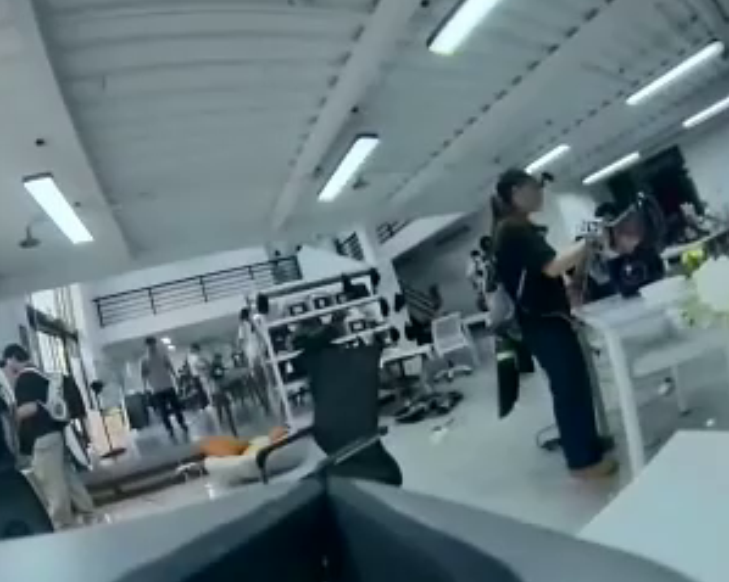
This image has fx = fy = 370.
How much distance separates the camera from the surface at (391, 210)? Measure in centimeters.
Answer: 458.3 centimeters, roughly.
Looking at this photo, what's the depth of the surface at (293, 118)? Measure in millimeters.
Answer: Its depth is about 2970 millimeters.
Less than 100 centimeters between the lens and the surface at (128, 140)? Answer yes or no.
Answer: No
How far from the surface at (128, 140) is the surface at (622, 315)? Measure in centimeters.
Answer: approx 329.1 centimeters
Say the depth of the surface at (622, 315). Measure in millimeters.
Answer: It's roughly 1416 millimeters from the lens.
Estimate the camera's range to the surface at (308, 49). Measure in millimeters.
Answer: The depth is 2229 millimeters.
